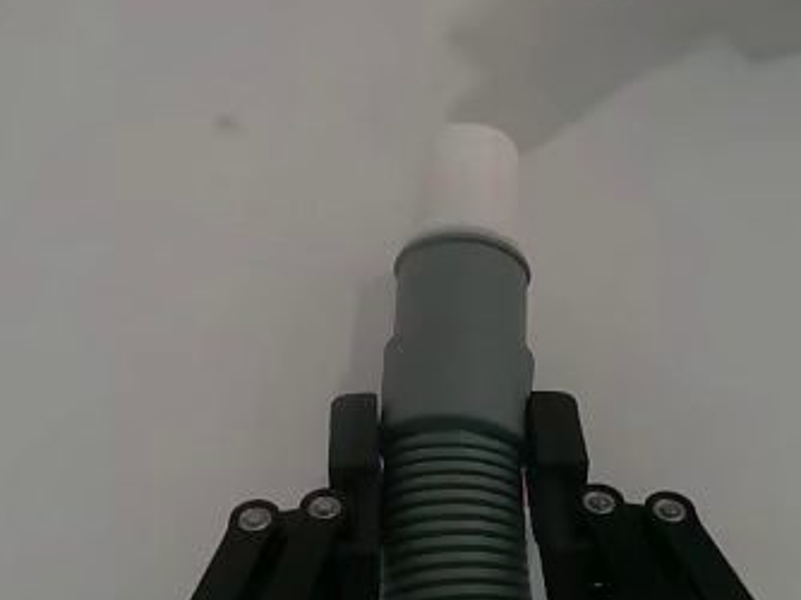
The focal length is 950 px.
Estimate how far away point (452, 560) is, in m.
0.14
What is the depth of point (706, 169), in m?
0.22
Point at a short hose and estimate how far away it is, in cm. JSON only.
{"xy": [452, 517], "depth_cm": 14.2}
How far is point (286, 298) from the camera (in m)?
0.20
